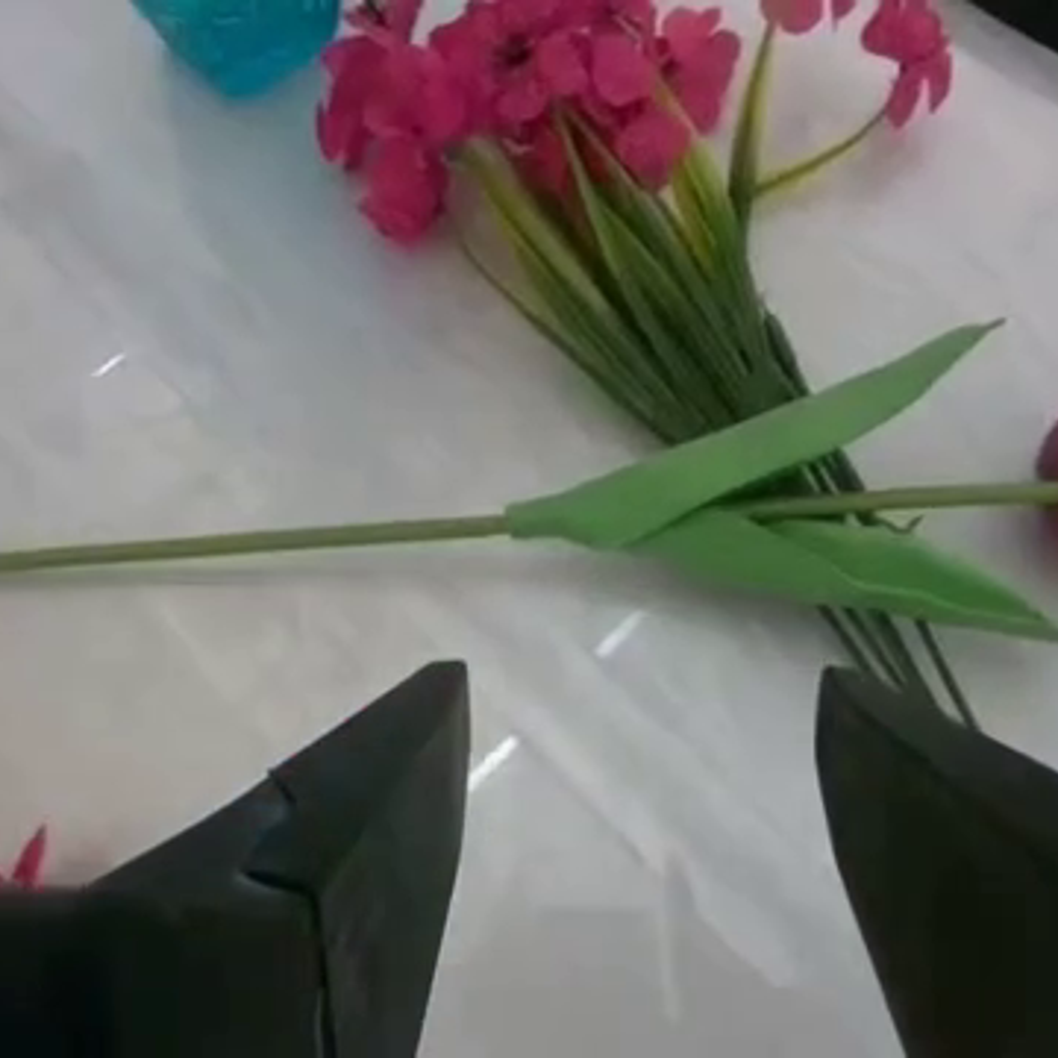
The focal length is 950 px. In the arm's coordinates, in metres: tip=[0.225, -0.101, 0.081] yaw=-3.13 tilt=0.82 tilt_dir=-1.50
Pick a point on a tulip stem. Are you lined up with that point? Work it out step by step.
Tulip stem: pixel (1030, 495)
Spot straight below the gripper: (644, 822)
Error right in the image ≈ 0.082 m
Error up in the image ≈ 0.062 m
Image right, in the arm's axes = (cos(yaw), sin(yaw)) = (cos(-3.13), sin(-3.13)) = (-1.000, -0.012)
Image up, in the arm's axes = (-sin(yaw), cos(yaw)) = (0.012, -1.000)
Move = error right * image right + error up * image up = 0.082 * (-1.000, -0.012) + 0.062 * (0.012, -1.000) = (-0.081, -0.063) m
Target = tip + move = (0.225, -0.101) + (-0.081, -0.063) = (0.144, -0.164) m
Distance to move = sqrt((-0.081)^2 + (-0.063)^2) = 0.103 m
Lined up (within 0.02 m)? 0.103 >= 0.02, so no
